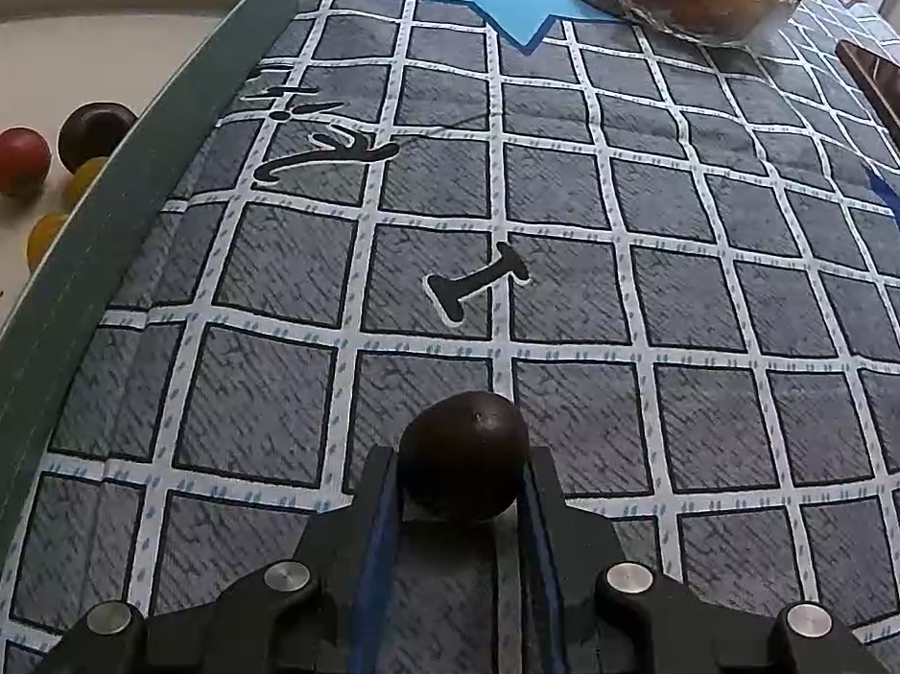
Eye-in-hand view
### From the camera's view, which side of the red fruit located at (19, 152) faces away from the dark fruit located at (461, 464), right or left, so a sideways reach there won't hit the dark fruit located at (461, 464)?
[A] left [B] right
A

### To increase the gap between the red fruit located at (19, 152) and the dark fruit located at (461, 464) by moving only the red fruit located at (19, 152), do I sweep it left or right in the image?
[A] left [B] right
A

